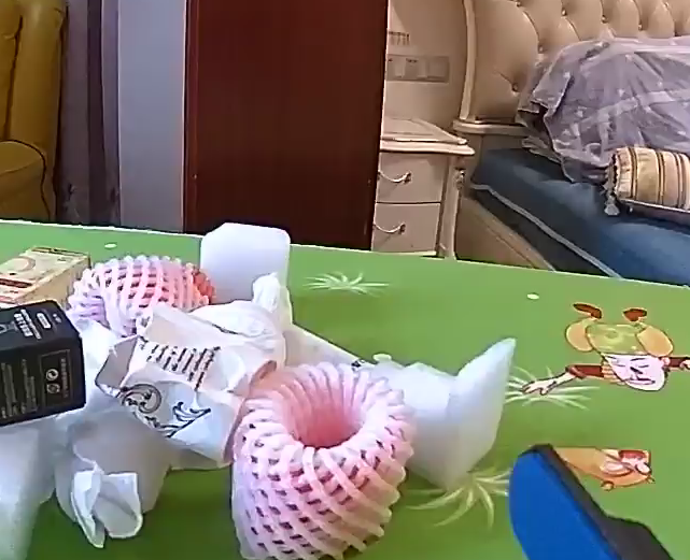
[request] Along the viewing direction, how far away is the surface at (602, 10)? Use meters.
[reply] Maybe 1.991m.
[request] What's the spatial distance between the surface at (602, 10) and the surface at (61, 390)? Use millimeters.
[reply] My estimate is 2206mm.
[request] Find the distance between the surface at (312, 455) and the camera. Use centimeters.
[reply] It's roughly 25.0cm from the lens.
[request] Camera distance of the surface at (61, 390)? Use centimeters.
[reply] 27.3cm.
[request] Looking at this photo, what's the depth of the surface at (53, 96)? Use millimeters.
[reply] It's roughly 1626mm from the lens.
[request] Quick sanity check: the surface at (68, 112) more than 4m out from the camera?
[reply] no
